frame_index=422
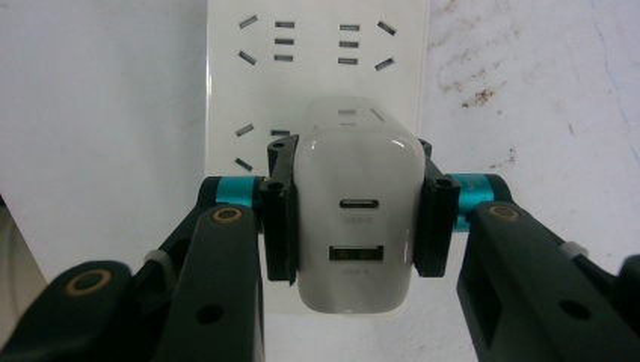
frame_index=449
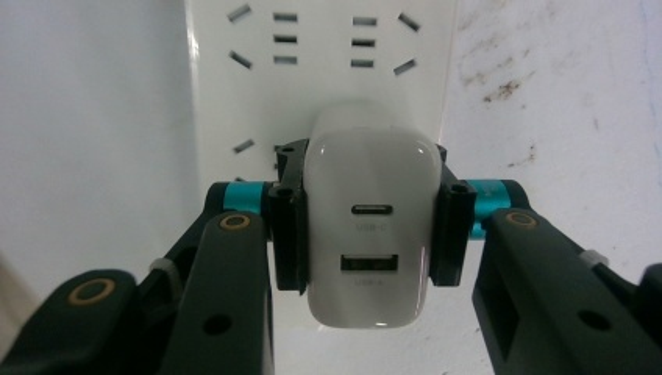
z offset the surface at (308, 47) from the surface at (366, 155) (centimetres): 2.9
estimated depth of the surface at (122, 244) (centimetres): 15.9
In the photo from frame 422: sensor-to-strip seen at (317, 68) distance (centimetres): 12.9
